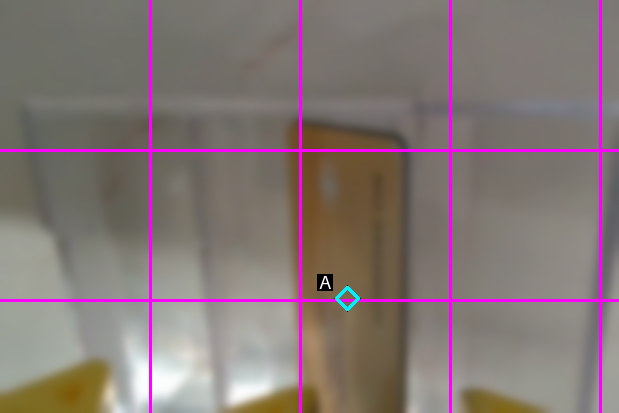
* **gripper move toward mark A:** 0.3 inches left, then 0.8 inches up, then 0.3 inches forward.
